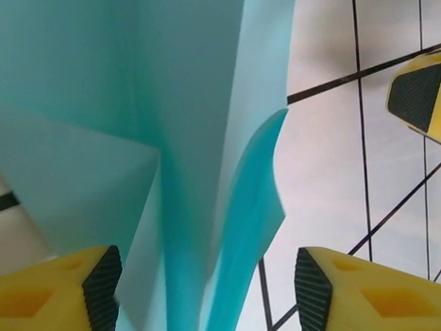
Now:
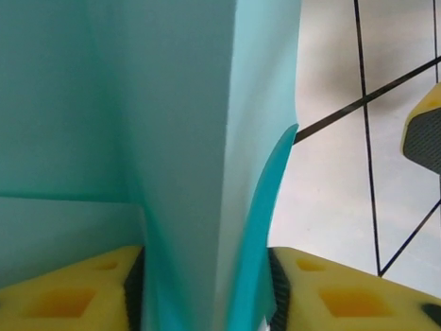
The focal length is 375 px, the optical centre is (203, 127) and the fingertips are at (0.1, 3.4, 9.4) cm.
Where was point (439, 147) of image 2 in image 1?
[418, 103]
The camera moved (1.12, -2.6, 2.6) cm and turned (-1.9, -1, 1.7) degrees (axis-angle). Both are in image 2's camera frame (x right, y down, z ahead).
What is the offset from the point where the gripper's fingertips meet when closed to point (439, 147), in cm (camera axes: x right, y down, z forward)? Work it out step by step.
Same point in image 1: (418, 103)
Lens distortion: small
Without the rotation = (418, 103) rotated by (1.9, 1, -1.7) degrees = (426, 84)
Disparity in y = 84 − 147 = -63 px
Pixels from centre = 84 − 127 = -43 px
Depth = (focal length × move down − pixels from centre × move ahead) ÷ disparity = (375 × (-2.6) − (-43) × 2.6) ÷ (-63) = (-975 − (-111.8)) ÷ (-63) = -863.2 ÷ (-63) = 13.7 cm
Right of the camera = (x − centre x) × depth ÷ focal length = (439 − 203) × 13.7 ÷ 375 = 8.6 cm
Down from the camera = (y − centre y) × depth ÷ focal length = (147 − 127) × 13.7 ÷ 375 = 0.7 cm
From the fingertips = (right, down, depth) − fingertips = (8.6, 0.7, 13.7) − (0.1, 3.4, 9.4) = (8.5, -2.7, 4.3) cm
Would the fingertips close on that exact spot? no
